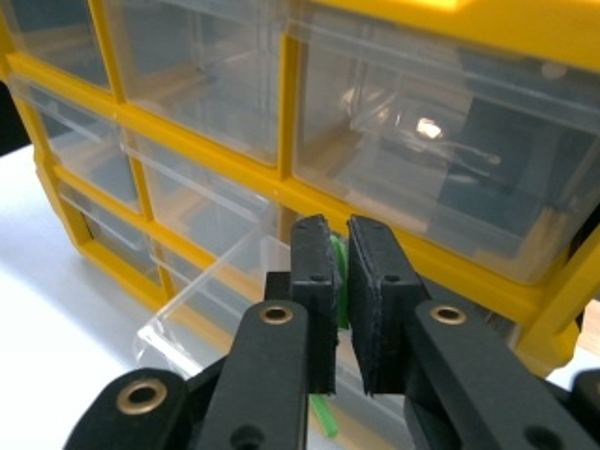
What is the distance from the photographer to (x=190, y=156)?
0.725 feet

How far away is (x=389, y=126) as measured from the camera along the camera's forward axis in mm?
149

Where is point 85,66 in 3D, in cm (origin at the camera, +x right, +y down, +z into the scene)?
(-13.4, -9.9, 25.2)

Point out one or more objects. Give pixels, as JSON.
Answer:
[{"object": "drawer", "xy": [214, 289]}, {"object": "small green stick", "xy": [344, 289]}]

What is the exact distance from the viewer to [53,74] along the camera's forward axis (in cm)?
26.9

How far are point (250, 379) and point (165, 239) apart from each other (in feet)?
0.82

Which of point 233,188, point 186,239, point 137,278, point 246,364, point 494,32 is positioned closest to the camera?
point 246,364

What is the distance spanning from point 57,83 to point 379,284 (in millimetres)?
277

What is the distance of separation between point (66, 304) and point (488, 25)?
412 mm

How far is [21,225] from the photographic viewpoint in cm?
45.8

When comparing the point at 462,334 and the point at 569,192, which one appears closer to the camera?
the point at 462,334

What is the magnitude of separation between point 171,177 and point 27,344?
23.9 cm

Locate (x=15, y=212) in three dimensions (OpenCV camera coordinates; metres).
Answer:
(-0.332, -0.014, 0.472)

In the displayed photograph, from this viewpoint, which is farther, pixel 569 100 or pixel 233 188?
pixel 233 188

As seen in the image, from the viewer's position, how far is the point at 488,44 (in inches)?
4.09

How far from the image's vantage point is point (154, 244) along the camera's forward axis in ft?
1.00

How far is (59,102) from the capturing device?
0.27m

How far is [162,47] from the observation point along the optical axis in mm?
199
